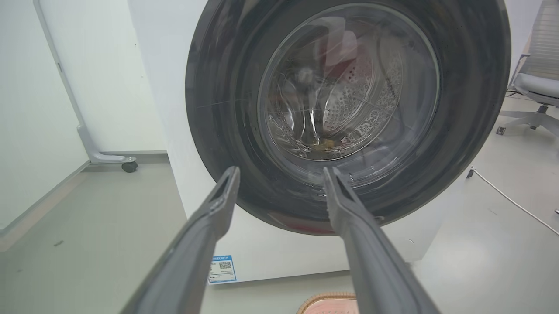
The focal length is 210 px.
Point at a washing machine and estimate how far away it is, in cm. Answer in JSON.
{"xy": [303, 85], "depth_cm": 35.1}
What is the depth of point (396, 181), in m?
0.420
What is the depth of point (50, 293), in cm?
51.8
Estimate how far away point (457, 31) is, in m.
0.275
